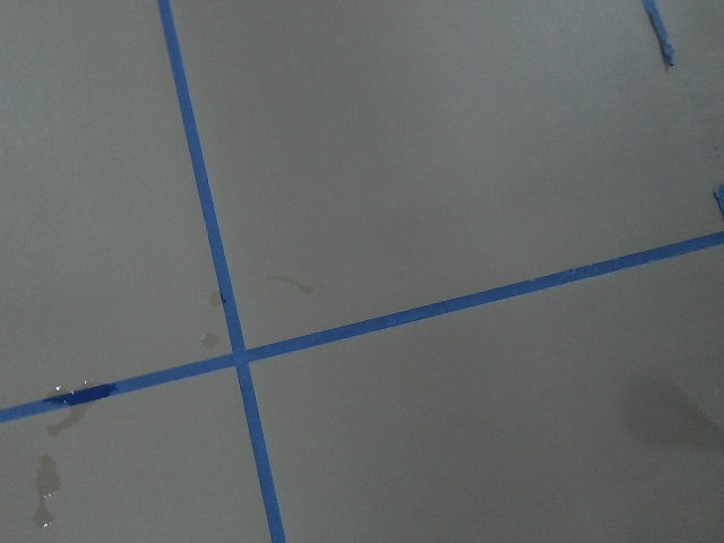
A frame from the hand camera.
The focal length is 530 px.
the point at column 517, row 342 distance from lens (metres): 0.404
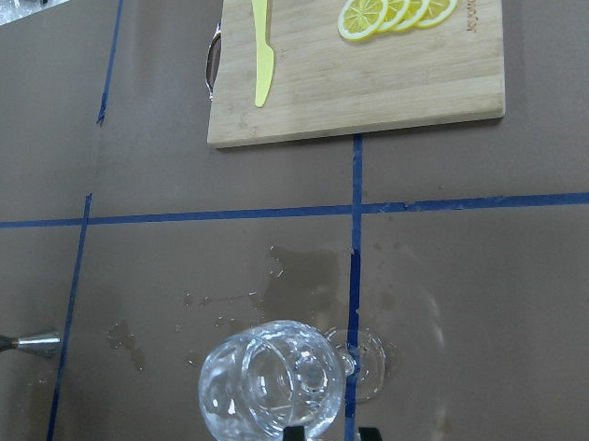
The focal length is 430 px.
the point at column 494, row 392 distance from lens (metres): 0.361
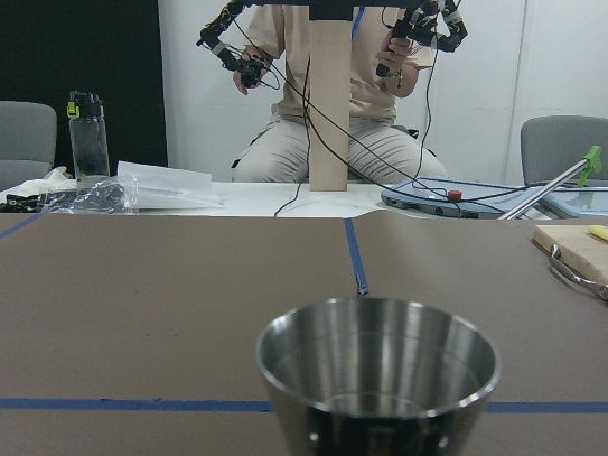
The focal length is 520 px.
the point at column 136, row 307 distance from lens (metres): 0.431
